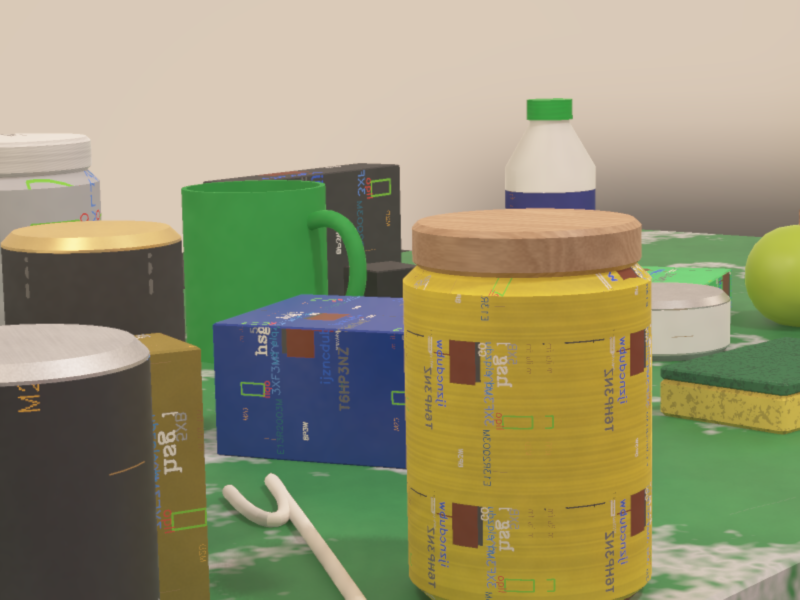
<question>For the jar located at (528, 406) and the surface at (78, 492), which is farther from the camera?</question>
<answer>The jar located at (528, 406)</answer>
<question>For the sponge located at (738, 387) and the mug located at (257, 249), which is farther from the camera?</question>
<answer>The mug</answer>
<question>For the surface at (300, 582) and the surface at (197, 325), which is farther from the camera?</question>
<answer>The surface at (197, 325)</answer>
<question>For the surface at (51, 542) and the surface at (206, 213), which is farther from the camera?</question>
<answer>The surface at (206, 213)</answer>
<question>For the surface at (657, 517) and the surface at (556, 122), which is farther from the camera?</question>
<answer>The surface at (556, 122)</answer>
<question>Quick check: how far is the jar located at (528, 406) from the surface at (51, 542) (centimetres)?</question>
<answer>17.4 cm</answer>
